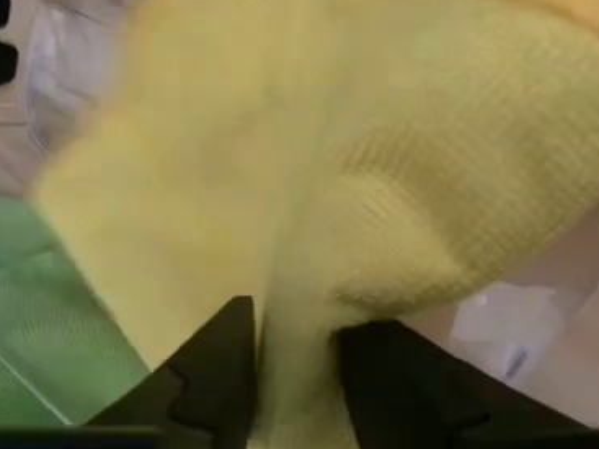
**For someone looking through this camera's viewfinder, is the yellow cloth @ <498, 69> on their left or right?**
Right

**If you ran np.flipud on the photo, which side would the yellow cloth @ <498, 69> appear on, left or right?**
Right

